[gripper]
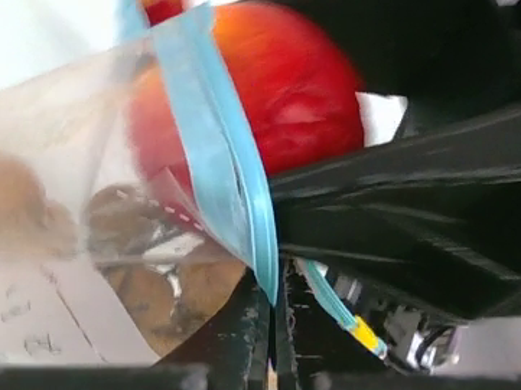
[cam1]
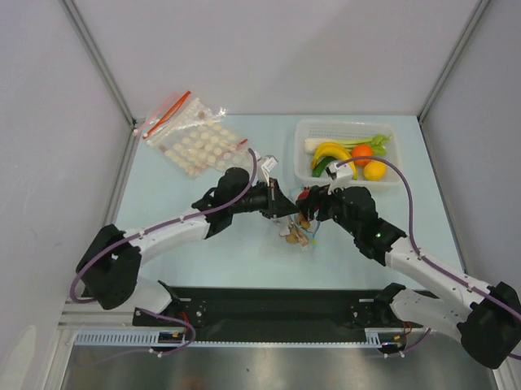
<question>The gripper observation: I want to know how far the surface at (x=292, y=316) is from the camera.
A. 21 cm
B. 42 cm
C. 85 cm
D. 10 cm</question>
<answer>D</answer>
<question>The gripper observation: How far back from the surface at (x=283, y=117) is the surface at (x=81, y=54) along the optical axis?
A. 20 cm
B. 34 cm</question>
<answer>A</answer>
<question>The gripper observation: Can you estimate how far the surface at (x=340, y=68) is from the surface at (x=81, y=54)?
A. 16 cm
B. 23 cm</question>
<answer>B</answer>
